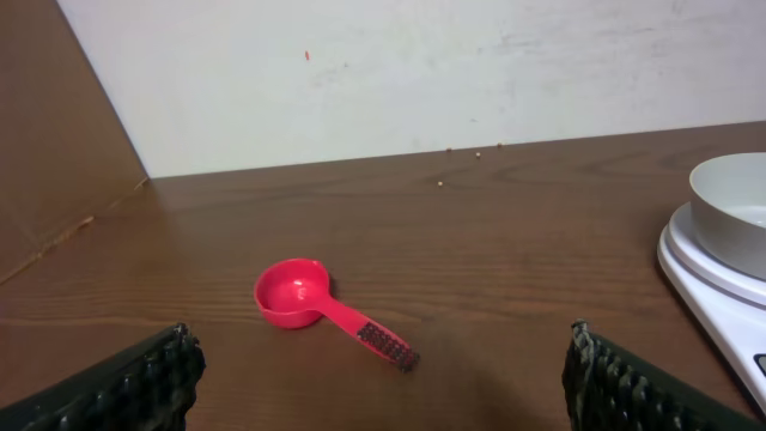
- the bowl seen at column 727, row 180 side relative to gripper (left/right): right
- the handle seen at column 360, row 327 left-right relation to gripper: left
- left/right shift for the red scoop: 8 centimeters to the left
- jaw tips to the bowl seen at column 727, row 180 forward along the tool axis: 22 centimeters
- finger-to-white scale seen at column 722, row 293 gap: 29 centimeters
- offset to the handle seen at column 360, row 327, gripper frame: 2 centimeters to the left / 14 centimeters down / 16 centimeters forward
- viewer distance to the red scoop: 35 centimeters
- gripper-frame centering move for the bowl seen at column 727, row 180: 27 centimeters to the right / 4 centimeters down
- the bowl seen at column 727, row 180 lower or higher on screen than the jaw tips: higher
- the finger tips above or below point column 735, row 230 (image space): below
